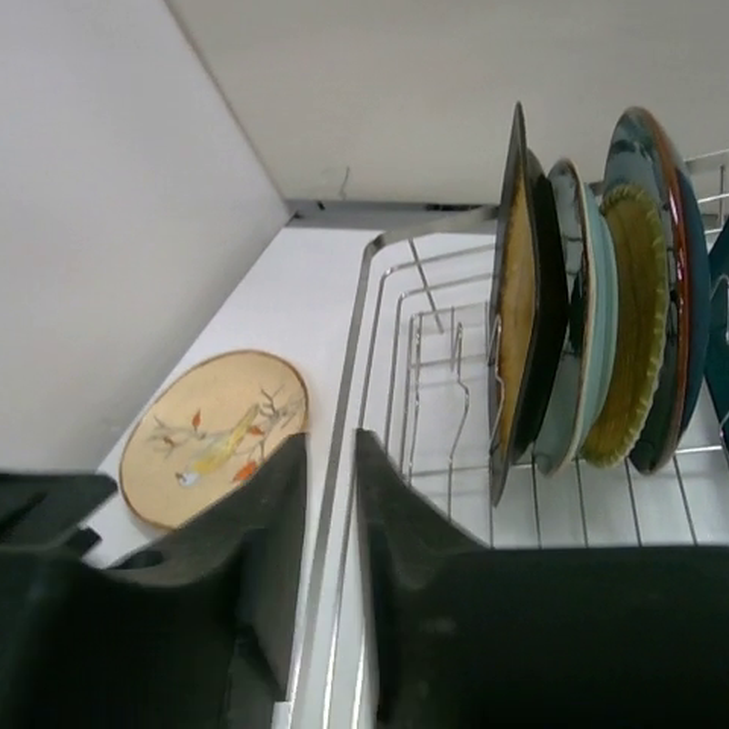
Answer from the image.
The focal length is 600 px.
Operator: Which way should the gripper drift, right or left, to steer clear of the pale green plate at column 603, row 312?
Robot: Left.
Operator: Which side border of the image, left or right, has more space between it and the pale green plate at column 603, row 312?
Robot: Left.
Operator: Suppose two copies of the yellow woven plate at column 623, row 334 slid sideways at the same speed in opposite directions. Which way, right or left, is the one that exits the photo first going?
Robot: Right.
